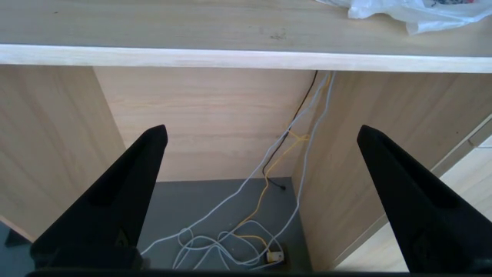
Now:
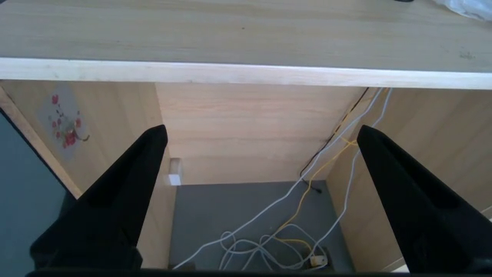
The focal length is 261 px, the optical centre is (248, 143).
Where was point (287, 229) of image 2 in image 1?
[246, 226]
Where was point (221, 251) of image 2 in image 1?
[176, 247]
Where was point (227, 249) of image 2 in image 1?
[184, 245]
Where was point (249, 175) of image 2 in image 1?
[211, 171]
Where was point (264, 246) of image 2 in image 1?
[221, 242]
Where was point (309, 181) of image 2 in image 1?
[273, 178]
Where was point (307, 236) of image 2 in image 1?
[266, 232]
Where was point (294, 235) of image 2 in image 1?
[252, 232]
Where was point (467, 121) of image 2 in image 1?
[384, 113]
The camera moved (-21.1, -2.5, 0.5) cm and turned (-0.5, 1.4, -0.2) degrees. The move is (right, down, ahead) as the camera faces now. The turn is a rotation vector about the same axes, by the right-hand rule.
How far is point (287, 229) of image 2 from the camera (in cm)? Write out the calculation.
Same point in image 1: (246, 226)
Lens distortion: small
Corrected for the turn = (246, 226) rotated by (0.5, -1.4, 0.2) degrees = (239, 224)
Parallax in x = 239 - 287 = -48 px
Pixels from centre = 239 - 248 = -9 px
Depth = (focal length · move right - pixels from centre · move ahead) / parallax = (261 · (-21.1) - (-9) · 0.5) / (-48) = (-5507.1 - (-4.5)) / (-48) = -5502.6 / (-48) = 114.6 cm
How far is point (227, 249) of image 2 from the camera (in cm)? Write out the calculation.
Same point in image 1: (184, 245)
Lens distortion: small
Corrected for the turn = (184, 245) rotated by (0.5, -1.4, 0.2) degrees = (177, 243)
Parallax in x = 177 - 227 = -50 px
Pixels from centre = 177 - 248 = -71 px
Depth = (focal length · move right - pixels from centre · move ahead) / parallax = (261 · (-21.1) - (-71) · 0.5) / (-50) = (-5507.1 - (-35.5)) / (-50) = -5471.6 / (-50) = 109.4 cm
